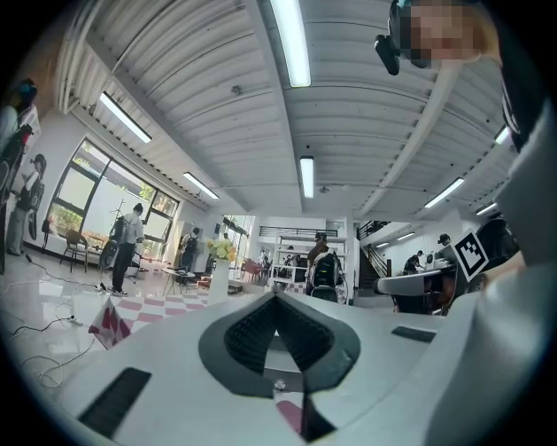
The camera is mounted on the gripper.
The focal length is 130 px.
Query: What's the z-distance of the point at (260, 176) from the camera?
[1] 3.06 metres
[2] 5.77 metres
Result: 1
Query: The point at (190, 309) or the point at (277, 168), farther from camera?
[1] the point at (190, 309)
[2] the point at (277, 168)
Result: 2
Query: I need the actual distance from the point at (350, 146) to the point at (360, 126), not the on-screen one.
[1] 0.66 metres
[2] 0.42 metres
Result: 2
